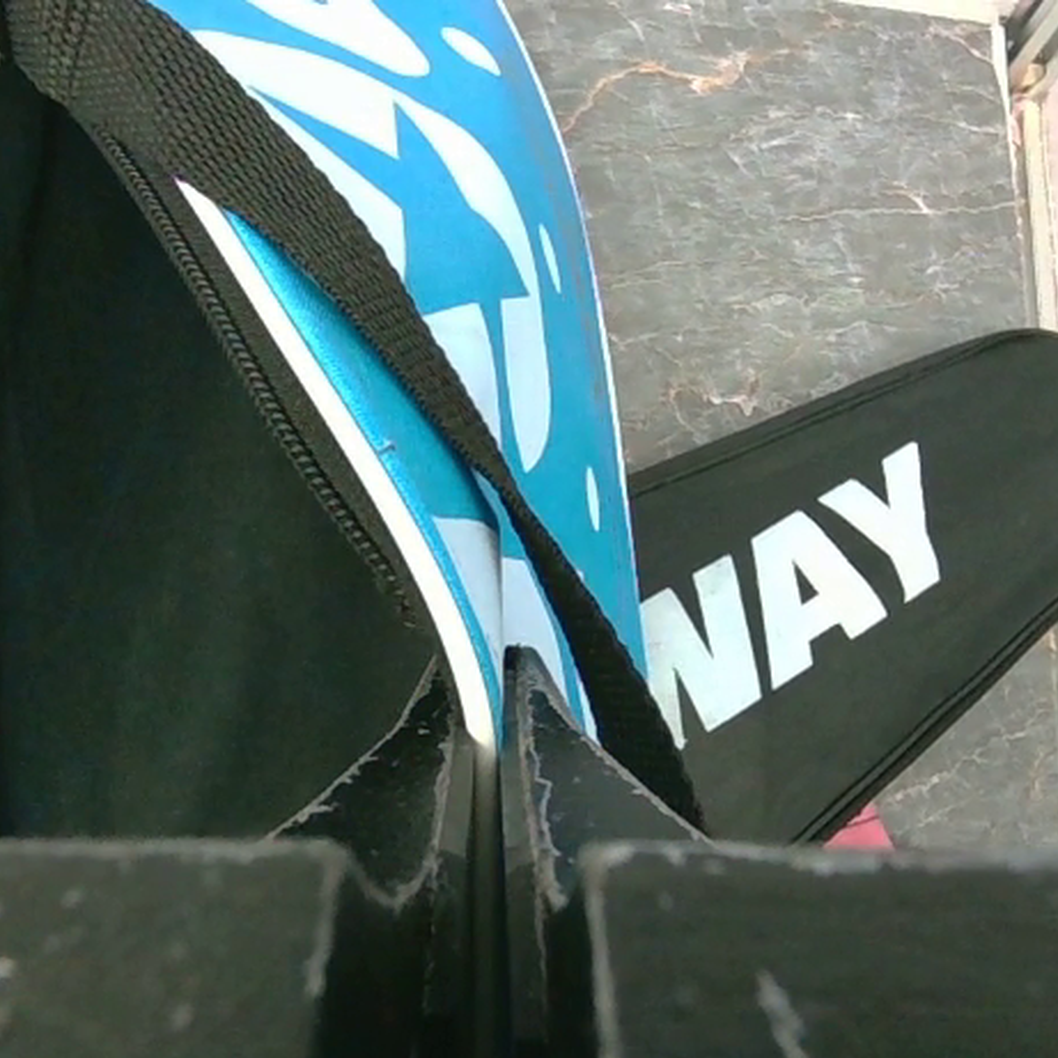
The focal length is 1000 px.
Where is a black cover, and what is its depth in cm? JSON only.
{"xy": [1004, 437], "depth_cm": 36.6}
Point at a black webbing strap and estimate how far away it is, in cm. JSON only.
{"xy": [104, 51], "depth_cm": 12.7}
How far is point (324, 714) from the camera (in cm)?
25.1
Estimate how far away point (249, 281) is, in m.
0.122
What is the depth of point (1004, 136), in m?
0.465
